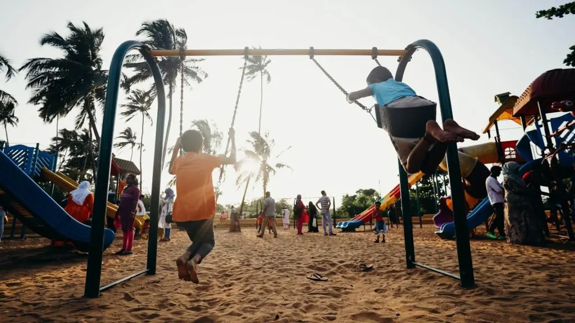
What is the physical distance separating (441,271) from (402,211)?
1312 mm

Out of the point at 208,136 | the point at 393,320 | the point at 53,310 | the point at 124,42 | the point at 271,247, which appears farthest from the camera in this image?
the point at 208,136

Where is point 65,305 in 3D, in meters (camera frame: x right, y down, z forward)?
(-2.29, 1.49, 2.81)

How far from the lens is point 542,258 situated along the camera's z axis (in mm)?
4648

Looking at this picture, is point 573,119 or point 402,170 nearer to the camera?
point 402,170

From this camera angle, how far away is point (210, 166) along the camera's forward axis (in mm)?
3068

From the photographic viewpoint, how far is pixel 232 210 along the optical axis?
15.9 meters

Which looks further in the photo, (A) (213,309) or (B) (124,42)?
(B) (124,42)

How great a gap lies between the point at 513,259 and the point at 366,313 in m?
3.89

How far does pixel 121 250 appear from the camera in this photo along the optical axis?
677 cm

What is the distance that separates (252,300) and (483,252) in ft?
16.9

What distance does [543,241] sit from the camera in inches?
246

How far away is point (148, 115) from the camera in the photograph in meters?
31.1

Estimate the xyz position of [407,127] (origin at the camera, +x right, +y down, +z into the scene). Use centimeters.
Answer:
(132, -38, 300)

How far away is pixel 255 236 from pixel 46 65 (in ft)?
68.4

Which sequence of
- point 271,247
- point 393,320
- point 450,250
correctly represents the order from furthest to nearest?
1. point 271,247
2. point 450,250
3. point 393,320

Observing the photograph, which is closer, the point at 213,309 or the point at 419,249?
the point at 213,309

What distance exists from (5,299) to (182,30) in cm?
2242

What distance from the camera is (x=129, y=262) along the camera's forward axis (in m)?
5.68

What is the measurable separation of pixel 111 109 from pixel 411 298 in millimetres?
4159

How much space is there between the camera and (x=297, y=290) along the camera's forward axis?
11.0 feet

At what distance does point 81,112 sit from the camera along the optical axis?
23.9 meters

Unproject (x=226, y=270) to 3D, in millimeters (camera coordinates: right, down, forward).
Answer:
(-1067, 1886, 4738)
